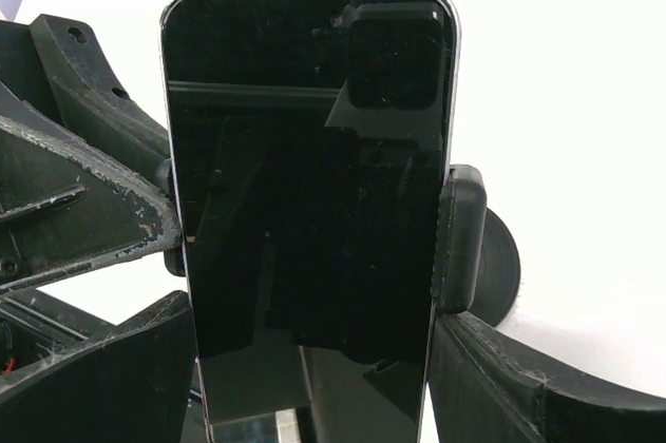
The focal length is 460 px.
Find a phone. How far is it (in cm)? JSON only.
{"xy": [308, 79], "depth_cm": 10.6}
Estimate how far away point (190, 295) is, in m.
0.128
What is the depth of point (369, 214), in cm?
11.6
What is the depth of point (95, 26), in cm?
55.5
